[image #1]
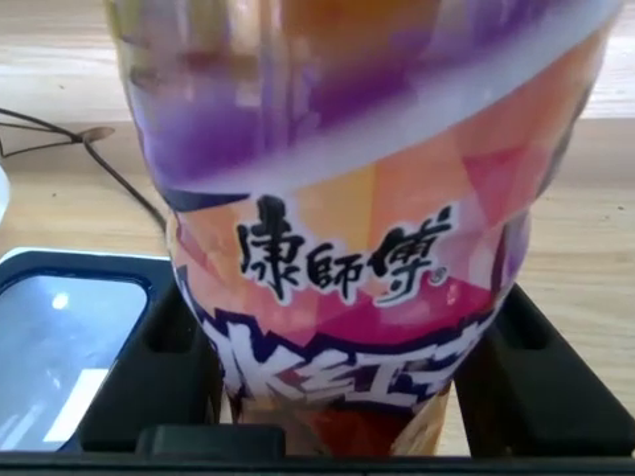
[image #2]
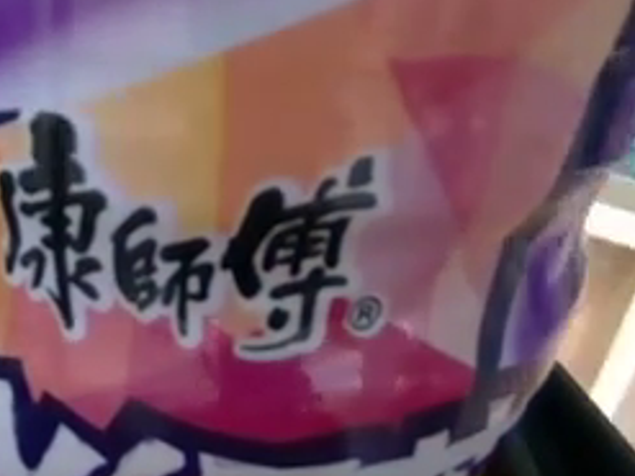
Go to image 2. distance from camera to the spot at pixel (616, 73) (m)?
0.065 metres
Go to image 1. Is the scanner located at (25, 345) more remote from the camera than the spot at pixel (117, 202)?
nope
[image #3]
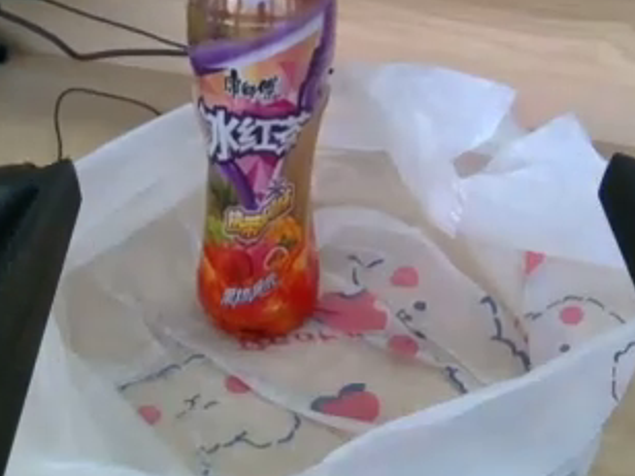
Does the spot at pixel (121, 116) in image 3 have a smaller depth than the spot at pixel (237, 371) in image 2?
nope
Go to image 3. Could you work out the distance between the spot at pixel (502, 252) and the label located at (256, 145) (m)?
0.157 metres
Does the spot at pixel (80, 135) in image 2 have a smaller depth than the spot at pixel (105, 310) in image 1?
yep
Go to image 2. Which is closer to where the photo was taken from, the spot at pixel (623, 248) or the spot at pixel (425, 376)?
the spot at pixel (425, 376)
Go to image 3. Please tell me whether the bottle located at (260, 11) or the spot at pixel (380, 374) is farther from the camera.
the spot at pixel (380, 374)
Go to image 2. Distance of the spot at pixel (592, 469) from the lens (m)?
0.092 metres
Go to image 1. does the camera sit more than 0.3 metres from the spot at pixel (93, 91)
yep
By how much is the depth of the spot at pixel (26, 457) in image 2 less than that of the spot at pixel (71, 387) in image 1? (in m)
0.065 metres
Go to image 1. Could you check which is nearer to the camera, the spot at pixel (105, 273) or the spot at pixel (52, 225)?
the spot at pixel (105, 273)
